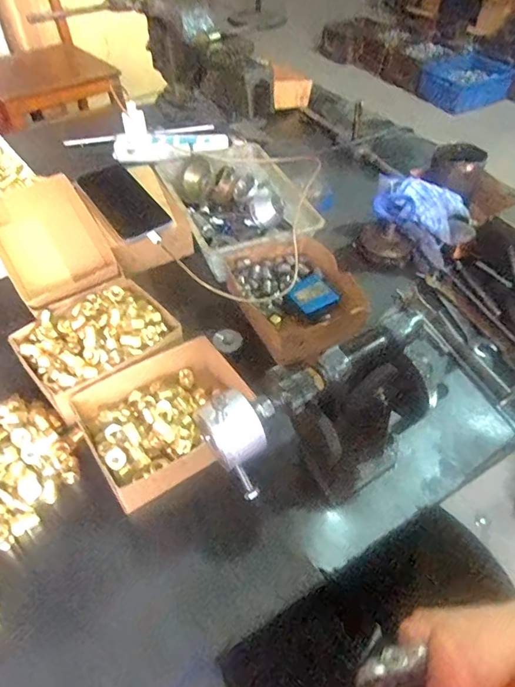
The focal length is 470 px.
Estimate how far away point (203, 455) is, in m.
0.450
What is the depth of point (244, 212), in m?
0.676
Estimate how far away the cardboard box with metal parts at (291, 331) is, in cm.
59.8
